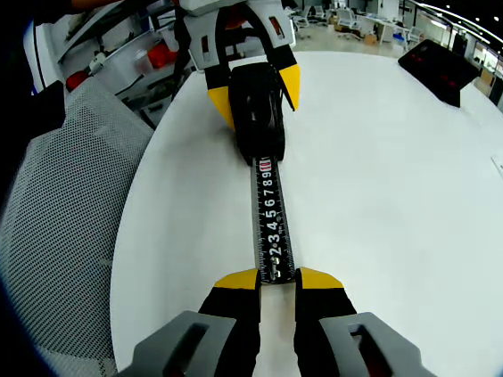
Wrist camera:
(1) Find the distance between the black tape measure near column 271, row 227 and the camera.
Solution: 0.13 m.
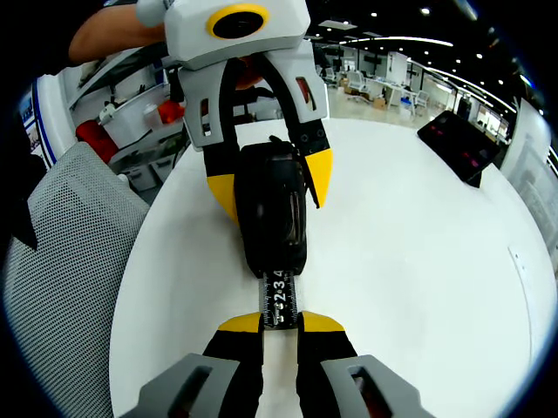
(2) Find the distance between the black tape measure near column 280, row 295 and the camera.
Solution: 0.12 m.
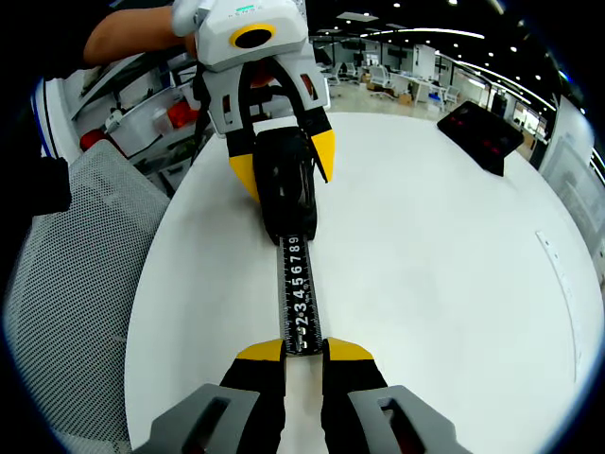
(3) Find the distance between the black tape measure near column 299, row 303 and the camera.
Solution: 0.13 m.
